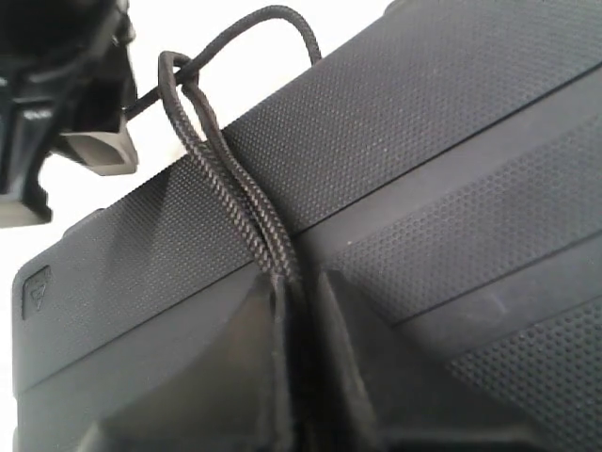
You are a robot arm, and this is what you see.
In camera coordinates, the case at <423, 140> has a depth of 13.5 centimetres.
Pixel <293, 98> sits deeper in the scene than pixel <338, 310>, by 7.3 centimetres.
The range from the camera to pixel <481, 125> is 12.8 centimetres.
The range offset of pixel <494, 272> beyond pixel <344, 317> is 2.5 centimetres.
Looking through the camera, pixel <563, 230> is about 11.0 centimetres away.
The vector from pixel <494, 272> to the case at <423, 140> has a length of 4.2 centimetres.
The camera is separated from pixel <548, 130> by 11.9 centimetres.
